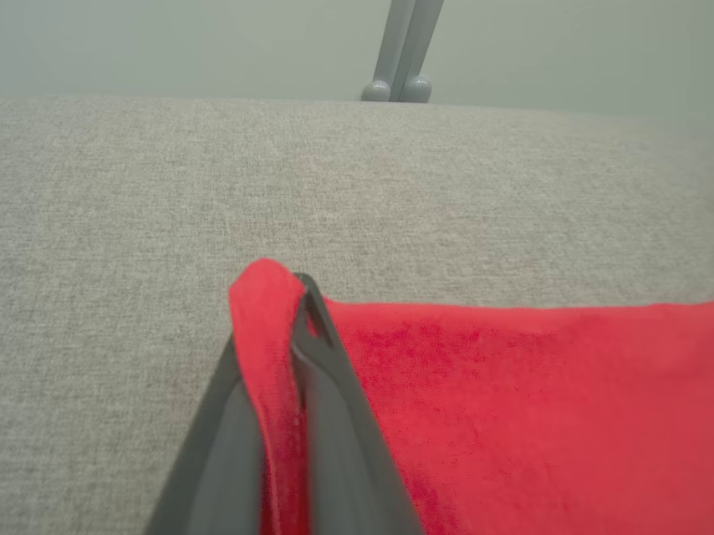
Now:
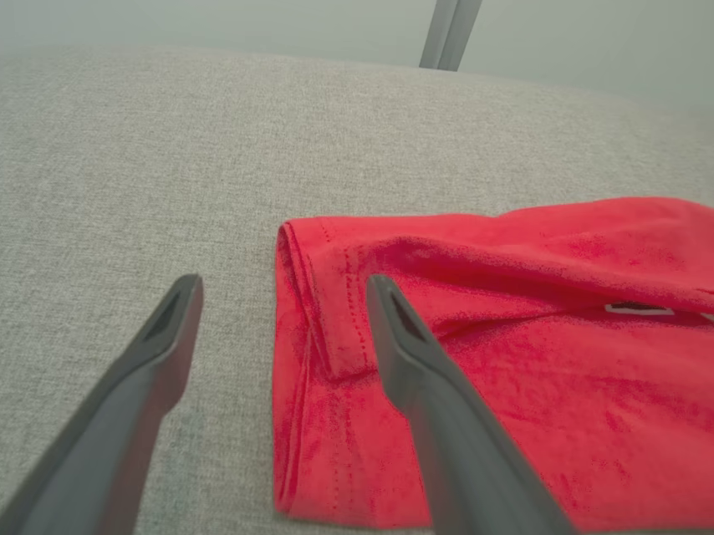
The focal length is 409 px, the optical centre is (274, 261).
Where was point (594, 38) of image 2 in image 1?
[585, 17]
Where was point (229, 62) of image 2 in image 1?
[99, 148]
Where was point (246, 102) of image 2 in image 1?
[118, 274]
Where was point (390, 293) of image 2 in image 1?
moved
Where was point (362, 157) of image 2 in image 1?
hidden
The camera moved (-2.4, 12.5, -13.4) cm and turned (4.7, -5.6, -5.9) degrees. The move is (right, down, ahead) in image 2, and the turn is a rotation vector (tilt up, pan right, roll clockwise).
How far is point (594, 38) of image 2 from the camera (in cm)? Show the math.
Match in image 1: (585, 17)
Lens distortion: too large to triangulate
Depth by eye ≈ 63.6 cm
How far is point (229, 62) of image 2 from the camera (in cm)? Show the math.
Match in image 1: (99, 148)
Lens distortion: small
Corrected for the turn = (99, 148) rotated by (-4.7, 5.6, 5.9) degrees = (157, 172)
Disparity in y = 172 − 62 = 110 px
Pixels from centre = 172 − 261 = -89 px
Depth = (focal length × move down − pixels from centre × move ahead) ÷ disparity = (409 × 12.5 − (-89) × (-13.4)) ÷ 110 = (5112.5 − 1192.6) ÷ 110 = 3919.9 ÷ 110 = 35.6 cm
